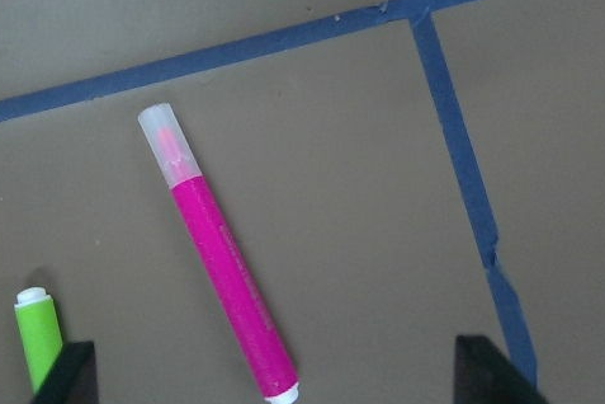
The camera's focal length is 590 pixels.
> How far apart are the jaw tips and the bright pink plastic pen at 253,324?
Around 8.0 cm
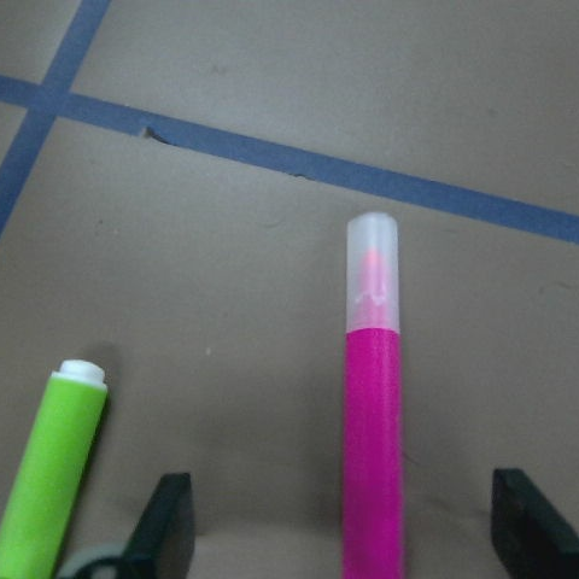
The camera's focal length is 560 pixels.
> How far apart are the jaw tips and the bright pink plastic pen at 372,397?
Around 3.1 cm
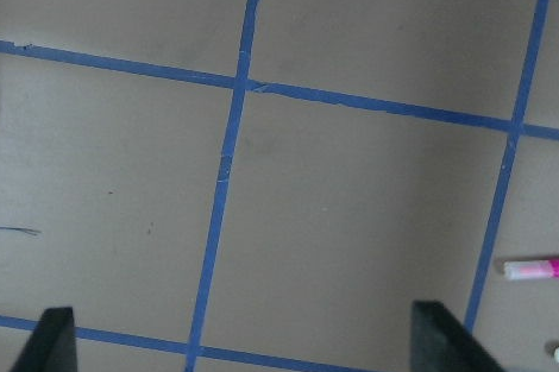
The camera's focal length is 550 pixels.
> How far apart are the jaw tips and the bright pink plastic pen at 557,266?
Around 44.4 cm
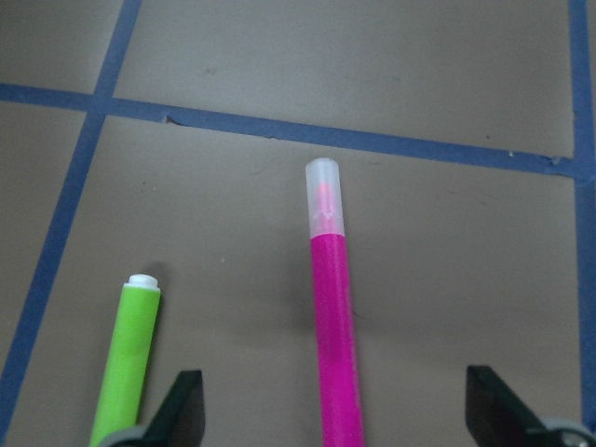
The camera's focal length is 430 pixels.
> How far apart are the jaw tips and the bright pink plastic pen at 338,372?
Around 1.1 cm
